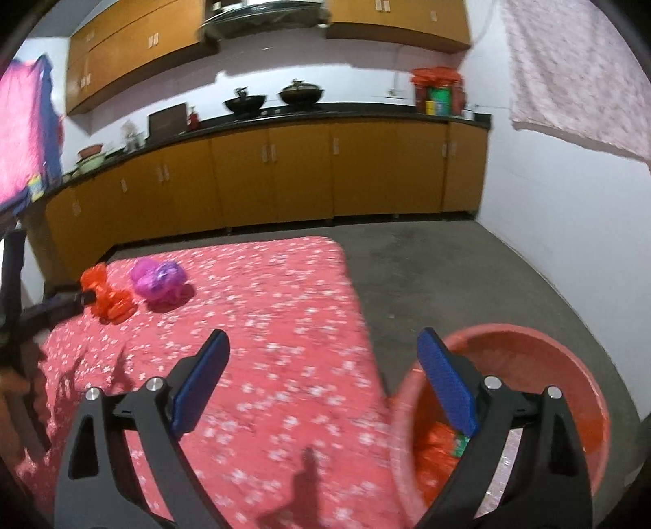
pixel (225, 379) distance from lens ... 0.215 m
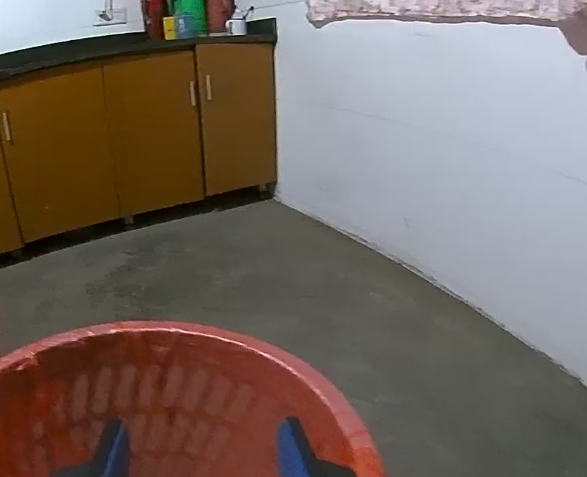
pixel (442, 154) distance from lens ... 1.293 m
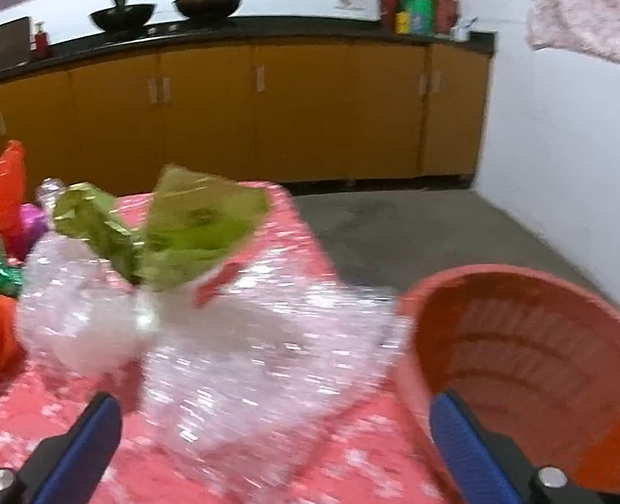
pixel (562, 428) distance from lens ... 0.340 m
